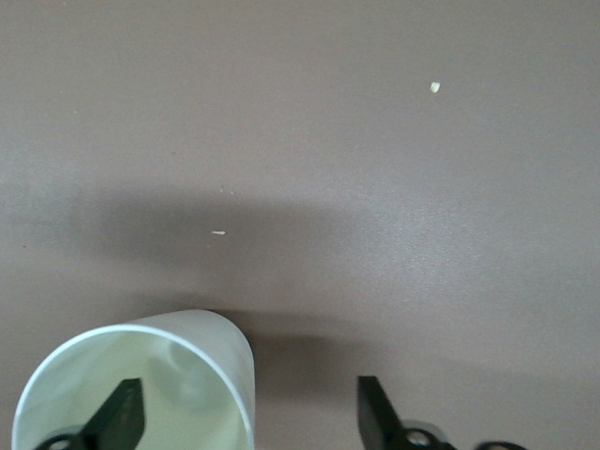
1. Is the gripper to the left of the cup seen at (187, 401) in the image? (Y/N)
N
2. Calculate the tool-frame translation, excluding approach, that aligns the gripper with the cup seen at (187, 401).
0.034 m to the left and 0.024 m down
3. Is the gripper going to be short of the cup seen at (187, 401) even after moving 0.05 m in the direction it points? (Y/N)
N
